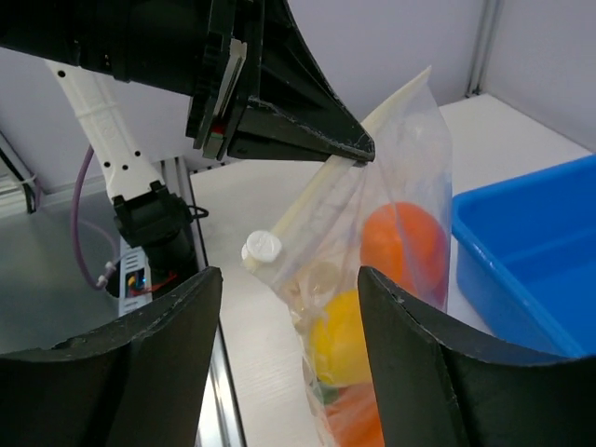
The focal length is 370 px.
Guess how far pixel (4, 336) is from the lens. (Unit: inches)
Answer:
19.6 in from the camera.
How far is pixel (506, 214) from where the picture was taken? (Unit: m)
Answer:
Maybe 0.445 m.
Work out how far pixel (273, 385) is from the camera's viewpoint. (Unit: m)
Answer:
That's 0.413 m.
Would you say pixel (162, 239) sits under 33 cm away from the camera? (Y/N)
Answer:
N
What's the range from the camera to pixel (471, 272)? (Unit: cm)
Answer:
Around 41.7 cm.
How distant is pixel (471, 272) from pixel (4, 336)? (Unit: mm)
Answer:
Roughly 618 mm in a straight line.
